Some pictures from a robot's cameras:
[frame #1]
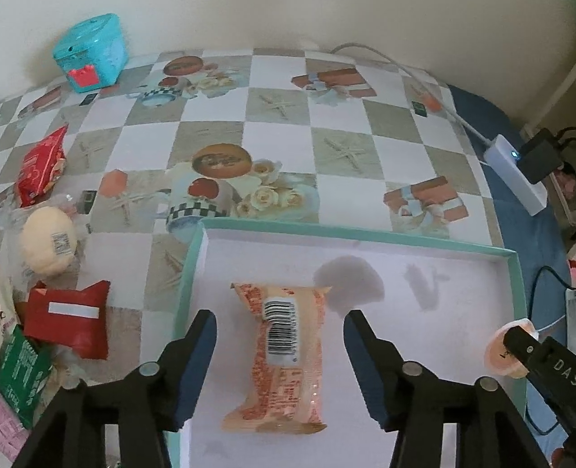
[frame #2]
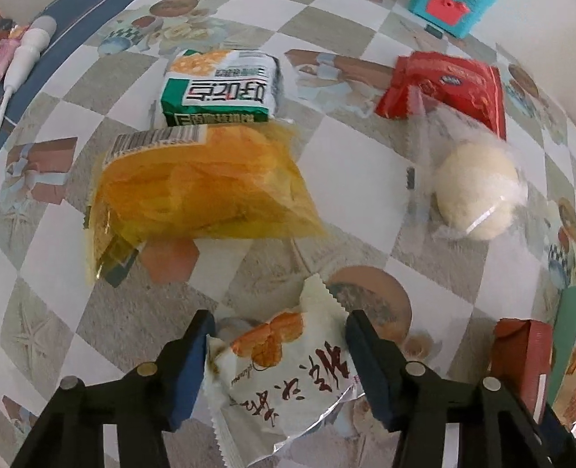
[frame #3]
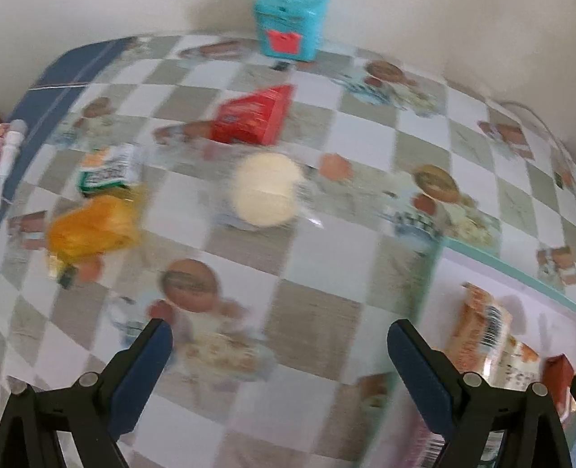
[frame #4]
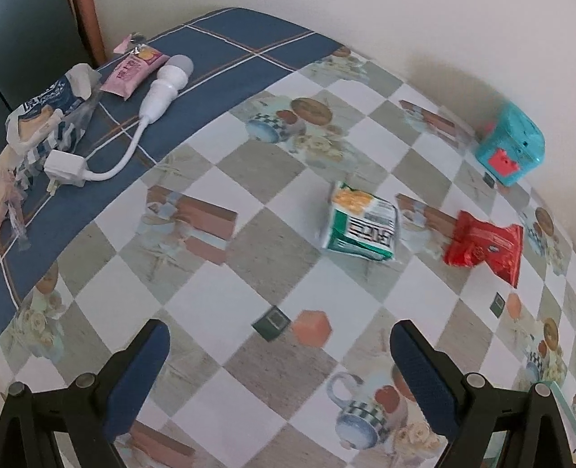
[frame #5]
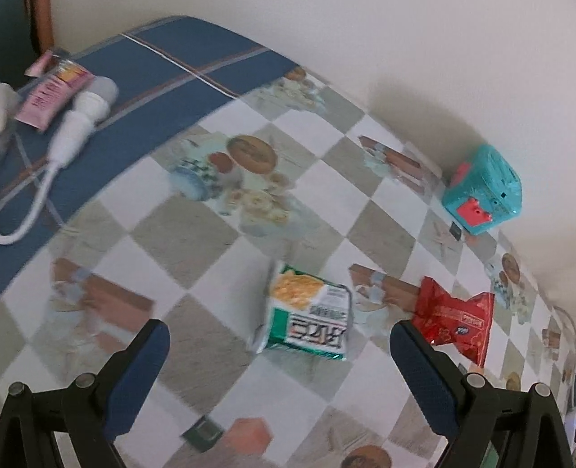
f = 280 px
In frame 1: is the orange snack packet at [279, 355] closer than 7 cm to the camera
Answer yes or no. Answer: No
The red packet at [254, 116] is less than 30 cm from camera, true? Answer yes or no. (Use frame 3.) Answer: Yes
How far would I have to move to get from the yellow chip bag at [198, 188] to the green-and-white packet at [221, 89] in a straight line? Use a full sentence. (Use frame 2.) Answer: The actual distance between the yellow chip bag at [198, 188] and the green-and-white packet at [221, 89] is close to 6.6 cm.
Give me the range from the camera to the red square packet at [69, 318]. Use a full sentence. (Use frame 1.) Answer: The depth of the red square packet at [69, 318] is 14.3 cm.
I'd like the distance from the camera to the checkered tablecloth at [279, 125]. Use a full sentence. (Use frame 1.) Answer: Relative to the camera, the checkered tablecloth at [279, 125] sits at a depth of 26.2 cm.
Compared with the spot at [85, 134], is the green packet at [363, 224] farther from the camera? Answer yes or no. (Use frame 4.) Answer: No
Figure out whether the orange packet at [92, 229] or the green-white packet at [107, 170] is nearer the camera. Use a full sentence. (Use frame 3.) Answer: Between the green-white packet at [107, 170] and the orange packet at [92, 229], the one closer to the camera is the orange packet.
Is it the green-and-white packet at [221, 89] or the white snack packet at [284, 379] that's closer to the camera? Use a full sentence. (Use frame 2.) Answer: Of the green-and-white packet at [221, 89] and the white snack packet at [284, 379], the camera is closer to the white snack packet.
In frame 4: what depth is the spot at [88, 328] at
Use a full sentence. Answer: The range from the camera to the spot at [88, 328] is 18.1 cm.
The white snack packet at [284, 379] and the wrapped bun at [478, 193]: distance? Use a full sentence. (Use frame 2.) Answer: Going straight from the white snack packet at [284, 379] to the wrapped bun at [478, 193] covers 12.5 cm.
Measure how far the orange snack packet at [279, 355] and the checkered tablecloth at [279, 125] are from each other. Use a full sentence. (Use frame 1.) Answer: A string stretched from the orange snack packet at [279, 355] to the checkered tablecloth at [279, 125] would measure 21.3 cm.
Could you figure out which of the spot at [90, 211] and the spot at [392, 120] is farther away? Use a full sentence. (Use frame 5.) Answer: Comparing the spot at [392, 120] and the spot at [90, 211], the more distant object is the spot at [392, 120].
